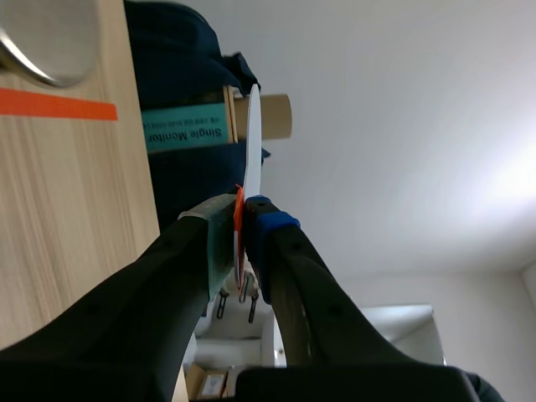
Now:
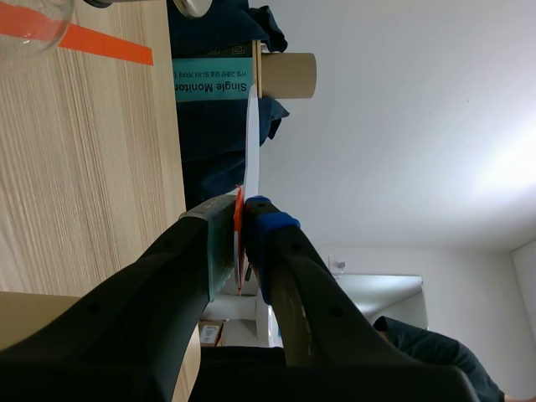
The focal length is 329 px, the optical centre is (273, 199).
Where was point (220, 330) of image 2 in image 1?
[225, 379]
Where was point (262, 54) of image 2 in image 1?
[235, 99]
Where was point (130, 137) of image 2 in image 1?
[91, 196]
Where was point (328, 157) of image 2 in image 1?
[321, 190]
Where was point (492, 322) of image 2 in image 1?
[510, 349]
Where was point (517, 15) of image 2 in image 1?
[487, 43]
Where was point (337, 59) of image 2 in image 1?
[319, 95]
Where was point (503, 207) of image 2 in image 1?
[504, 227]
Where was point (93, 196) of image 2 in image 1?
[44, 265]
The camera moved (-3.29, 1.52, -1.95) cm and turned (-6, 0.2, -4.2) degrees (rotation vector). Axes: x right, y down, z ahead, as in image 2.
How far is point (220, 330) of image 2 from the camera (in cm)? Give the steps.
In image 1: (225, 379)
Lens distortion: small
Without the rotation = (225, 379) rotated by (6, -0.2, 4.2) degrees = (215, 333)
Parallax in x = 215 - 220 = -5 px, too small to triangulate
Estimated depth ~ 217.4 cm
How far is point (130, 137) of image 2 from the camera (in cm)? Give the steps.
In image 1: (91, 196)
Lens distortion: small
Without the rotation = (91, 196) rotated by (6, -0.2, 4.2) degrees = (90, 148)
Parallax in x = 90 - 130 = -40 px
Pixels from centre = 90 - 273 = -183 px
Depth = (focal length * move right - pixels from centre * move ahead) / parallax = (329 * (-3.29) - (-183) * (-1.95)) / (-40) = (-1082.41 - 356.85) / (-40) = -1439.26 / (-40) = 36.0 cm
